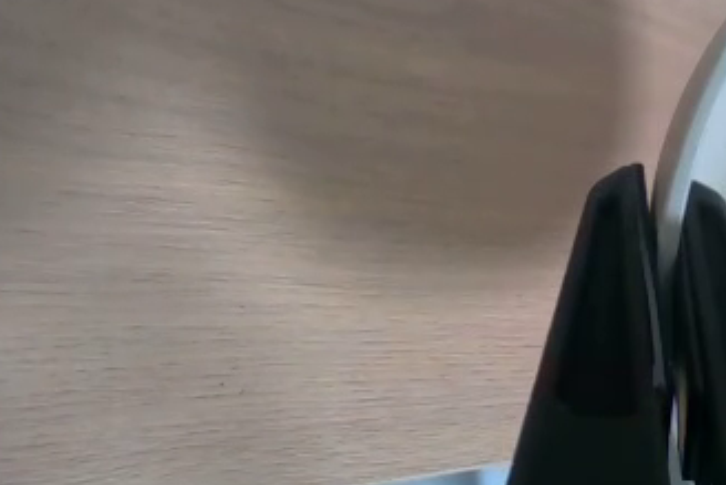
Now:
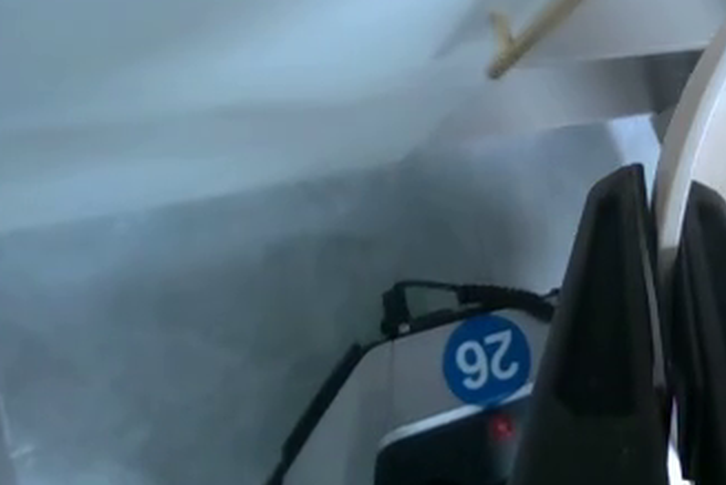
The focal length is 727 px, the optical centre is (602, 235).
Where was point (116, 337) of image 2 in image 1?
out of view
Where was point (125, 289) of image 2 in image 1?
out of view
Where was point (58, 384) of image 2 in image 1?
out of view
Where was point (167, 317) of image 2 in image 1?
out of view
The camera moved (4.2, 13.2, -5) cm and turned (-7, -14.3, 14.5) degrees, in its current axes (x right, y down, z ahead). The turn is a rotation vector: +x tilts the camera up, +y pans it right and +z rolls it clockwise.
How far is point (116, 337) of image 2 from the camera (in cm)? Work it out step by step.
In image 1: out of view, so can't triangulate
Depth by eye ≈ 77.0 cm
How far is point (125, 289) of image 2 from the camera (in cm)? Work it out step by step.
In image 1: out of view, so can't triangulate
Depth by eye ≈ 77.1 cm
